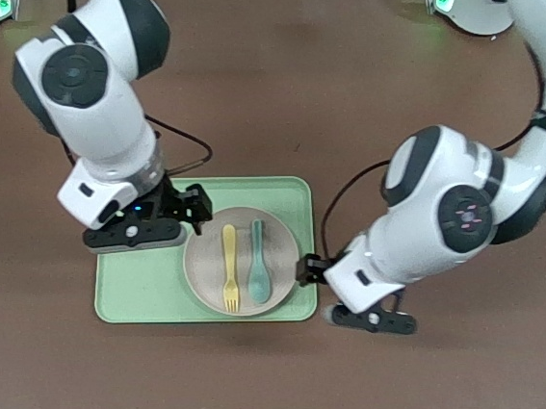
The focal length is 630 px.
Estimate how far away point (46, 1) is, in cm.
134.0
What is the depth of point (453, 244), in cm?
64.1
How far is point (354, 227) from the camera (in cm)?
114.4
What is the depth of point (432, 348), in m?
1.06
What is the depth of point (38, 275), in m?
1.13
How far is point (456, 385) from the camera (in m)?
1.04
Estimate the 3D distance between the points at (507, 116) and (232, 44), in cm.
55.5
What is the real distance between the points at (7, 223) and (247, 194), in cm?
44.2
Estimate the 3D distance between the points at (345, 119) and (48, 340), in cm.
68.2
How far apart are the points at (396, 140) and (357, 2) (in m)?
0.33
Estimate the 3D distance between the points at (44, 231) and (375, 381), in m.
0.64
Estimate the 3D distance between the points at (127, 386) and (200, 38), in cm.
69.6
